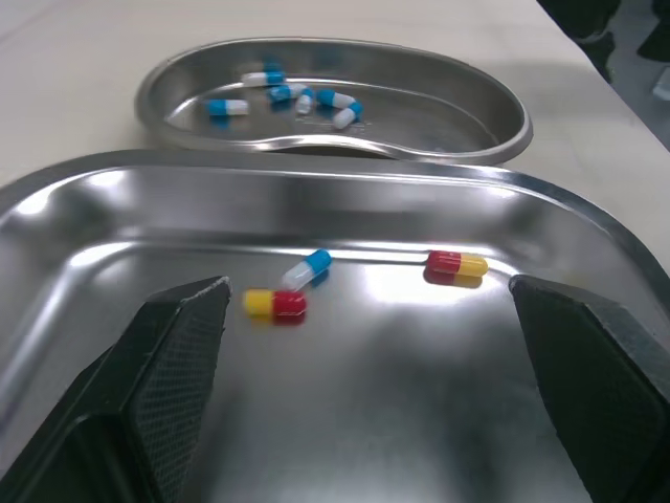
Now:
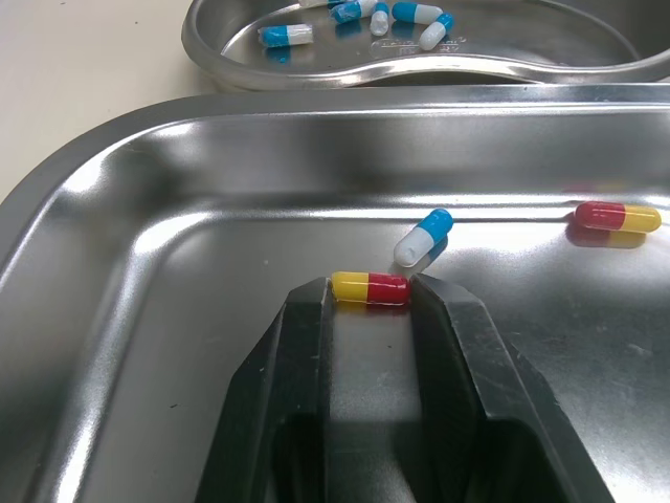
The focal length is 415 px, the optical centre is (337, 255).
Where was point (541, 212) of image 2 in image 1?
[407, 256]
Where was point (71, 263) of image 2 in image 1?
[11, 272]
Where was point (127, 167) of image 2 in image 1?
[71, 199]
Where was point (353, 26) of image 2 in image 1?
[284, 105]
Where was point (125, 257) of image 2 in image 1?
[59, 272]
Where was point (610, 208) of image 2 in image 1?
[451, 255]
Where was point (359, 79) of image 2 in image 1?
[270, 146]
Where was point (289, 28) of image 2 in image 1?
[228, 102]
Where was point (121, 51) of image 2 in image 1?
[82, 107]
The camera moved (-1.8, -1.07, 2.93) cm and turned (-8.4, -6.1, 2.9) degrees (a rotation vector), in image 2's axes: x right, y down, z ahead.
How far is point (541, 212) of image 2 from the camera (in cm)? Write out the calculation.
Match in image 1: (407, 256)
Lens distortion: small
Without the rotation = (407, 256) rotated by (8.4, 6.1, -2.9) degrees = (453, 189)
Disparity in x = 453 - 541 = -88 px
Pixels from centre = 453 - 337 = 116 px
Depth = (focal length * move right - pixels from centre * move ahead) / disparity = (415 * (-1.8) - 116 * 2.93) / (-88) = (-747 - 339.88) / (-88) = -1086.88 / (-88) = 12.4 cm
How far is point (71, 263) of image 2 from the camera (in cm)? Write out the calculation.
Match in image 1: (11, 272)
Lens distortion: too large to triangulate
Depth by eye ≈ 9.8 cm
